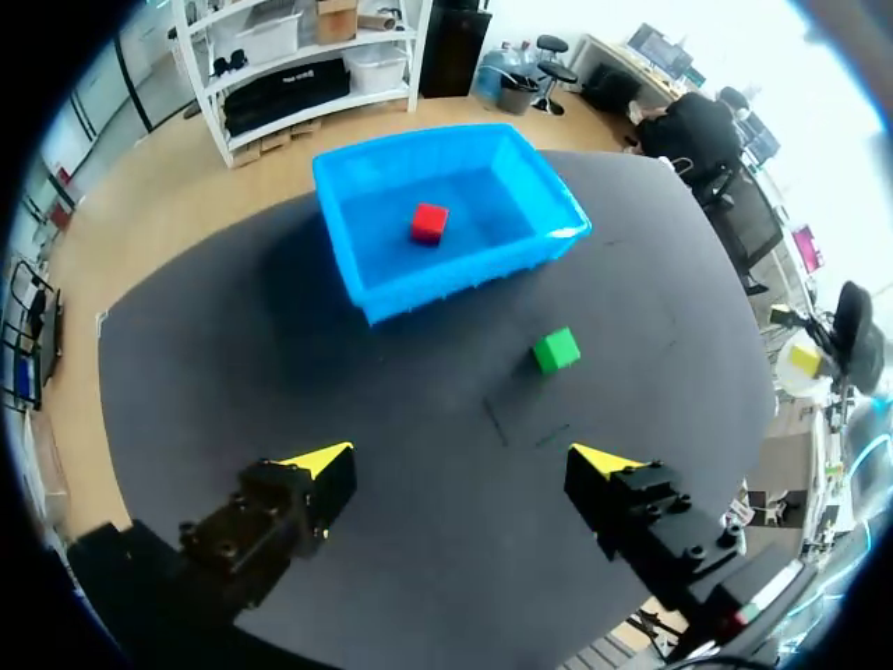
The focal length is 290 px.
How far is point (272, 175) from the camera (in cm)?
105.4
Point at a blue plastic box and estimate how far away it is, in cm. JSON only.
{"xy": [516, 217], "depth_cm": 31.7}
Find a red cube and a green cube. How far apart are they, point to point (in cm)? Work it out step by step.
Red cube: at (429, 219), depth ≈ 25.6 cm
Green cube: at (556, 349), depth ≈ 25.2 cm
Gap across the image ≈ 16.6 cm
Depth gap = 25.6 − 25.2 = 0.4 cm
Total distance = √(gap across the image² + depth gap²) = √(16.6² + 0.4²) = 16.6 cm
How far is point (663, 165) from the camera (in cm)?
47.8
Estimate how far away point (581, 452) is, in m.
0.083
